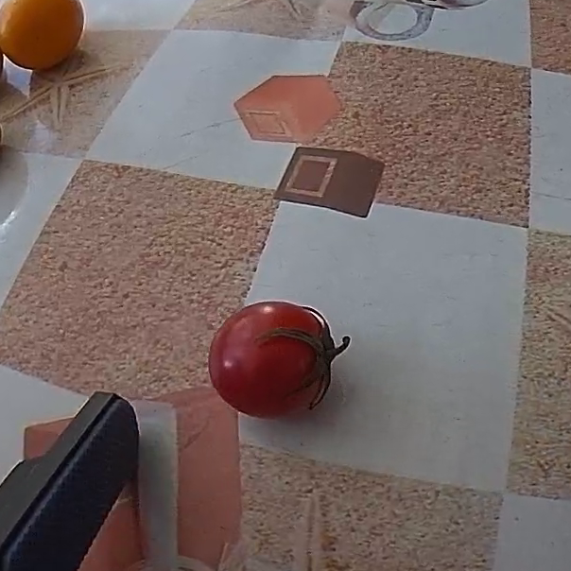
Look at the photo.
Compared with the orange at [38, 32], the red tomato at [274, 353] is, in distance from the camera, closer.
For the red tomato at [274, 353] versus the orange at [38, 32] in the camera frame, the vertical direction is down.
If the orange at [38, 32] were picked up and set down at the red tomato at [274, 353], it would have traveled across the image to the right.
